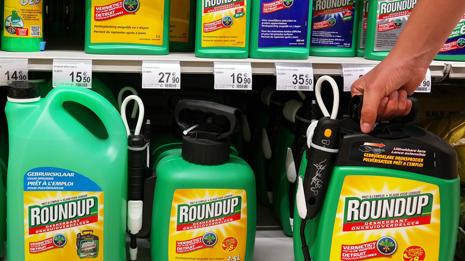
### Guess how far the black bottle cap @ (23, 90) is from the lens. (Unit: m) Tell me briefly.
Around 1.2 m.

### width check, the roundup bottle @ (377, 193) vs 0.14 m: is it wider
yes

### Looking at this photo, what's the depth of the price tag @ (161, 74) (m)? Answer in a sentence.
I'd say 1.3 m.

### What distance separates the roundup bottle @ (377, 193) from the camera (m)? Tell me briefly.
Close to 1.2 m.

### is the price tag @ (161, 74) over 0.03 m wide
yes

